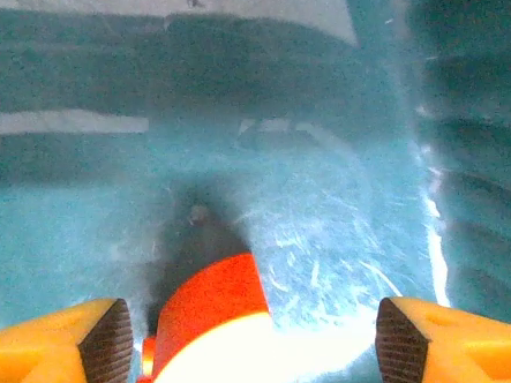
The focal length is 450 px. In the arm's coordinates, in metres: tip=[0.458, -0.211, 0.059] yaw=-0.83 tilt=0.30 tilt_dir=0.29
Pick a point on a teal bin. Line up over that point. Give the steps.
Teal bin: pixel (495, 107)
Where the gripper would land: (244, 286)
Offset right in the picture ≈ 0.057 m
Offset up in the picture ≈ 0.041 m
Picture right, in the arm's axes = (cos(yaw), sin(yaw)) = (cos(-0.83), sin(-0.83)) = (0.675, -0.738)
Picture up, in the arm's axes = (-sin(yaw), cos(yaw)) = (0.738, 0.675)
Move = offset right × picture right + offset up × picture up = 0.057 × (0.675, -0.738) + 0.041 × (0.738, 0.675) = (0.069, -0.014) m
Goal = tip + move = (0.458, -0.211) + (0.069, -0.014) = (0.527, -0.225) m
Distance to move = √(0.069² + (-0.014)²) = 0.070 m
Already lined up (within 0.02 m)? 0.070 ≥ 0.02, so no
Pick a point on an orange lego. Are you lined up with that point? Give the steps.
Orange lego: pixel (212, 321)
Where the gripper would land: (244, 286)
Offset right in the picture ≈ -0.008 m
Offset up in the picture ≈ -0.006 m
Picture right, in the arm's axes = (cos(yaw), sin(yaw)) = (cos(-0.83), sin(-0.83)) = (0.675, -0.738)
Picture up, in the arm's axes = (-sin(yaw), cos(yaw)) = (0.738, 0.675)
Move = offset right × picture right + offset up × picture up = -0.008 × (0.675, -0.738) + (-0.006) × (0.738, 0.675) = (-0.010, 0.002) m
Goal = tip + move = (0.458, -0.211) + (-0.010, 0.002) = (0.448, -0.209) m
Distance to move = √((-0.010)² + 0.002²) = 0.010 m
Lined up (within 0.02 m)? 0.010 < 0.02, so yes
